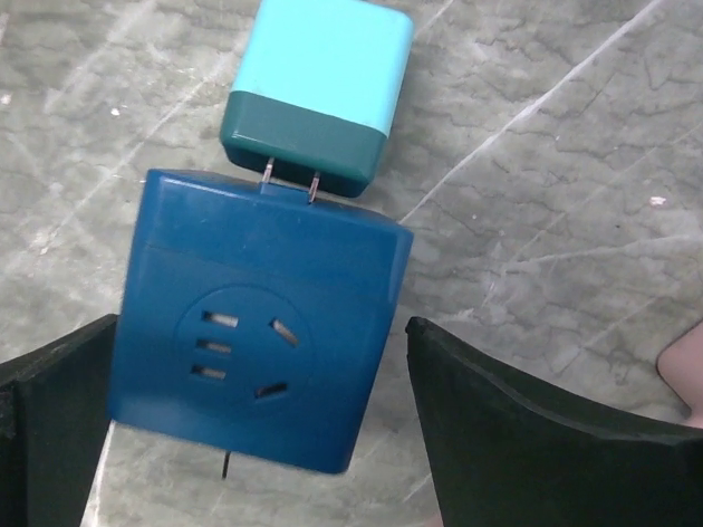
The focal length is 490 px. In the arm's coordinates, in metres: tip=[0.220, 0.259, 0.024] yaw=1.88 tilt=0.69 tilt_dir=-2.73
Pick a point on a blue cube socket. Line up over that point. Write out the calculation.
Blue cube socket: at (266, 270)
Spot straight below the gripper: (264, 326)
Gap right in the picture ≈ 0.006 m
Gap up in the picture ≈ 0.026 m
Picture right, in the arm's axes = (cos(yaw), sin(yaw)) = (cos(1.88), sin(1.88)) = (-0.304, 0.953)
Picture up, in the arm's axes = (-sin(yaw), cos(yaw)) = (-0.953, -0.304)
Move = gap right * picture right + gap up * picture up = 0.006 * (-0.304, 0.953) + 0.026 * (-0.953, -0.304) = (-0.027, -0.002) m
Goal = tip + move = (0.220, 0.259) + (-0.027, -0.002) = (0.193, 0.257) m
Distance to move = sqrt((-0.027)^2 + (-0.002)^2) = 0.027 m
Lined up to begin with (within 0.02 m)? 0.027 >= 0.02, so no
